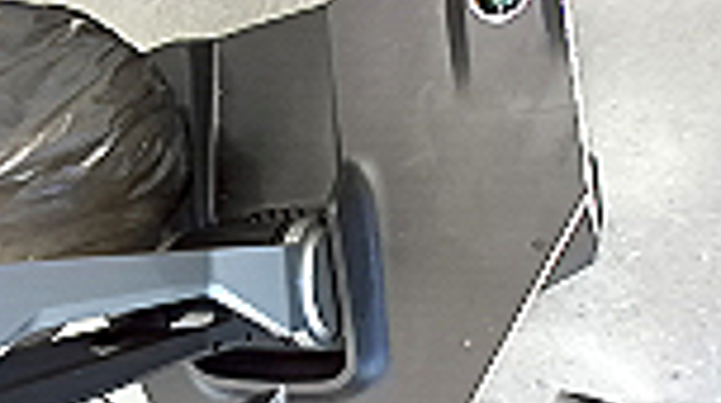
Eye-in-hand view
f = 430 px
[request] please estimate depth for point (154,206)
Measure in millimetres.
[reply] 440 millimetres
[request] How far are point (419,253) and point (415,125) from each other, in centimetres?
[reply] 12.2 centimetres
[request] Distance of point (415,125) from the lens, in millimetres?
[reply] 410 millimetres
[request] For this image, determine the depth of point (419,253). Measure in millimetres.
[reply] 400 millimetres
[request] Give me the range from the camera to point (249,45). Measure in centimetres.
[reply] 54.4 centimetres
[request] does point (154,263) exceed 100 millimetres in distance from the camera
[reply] yep
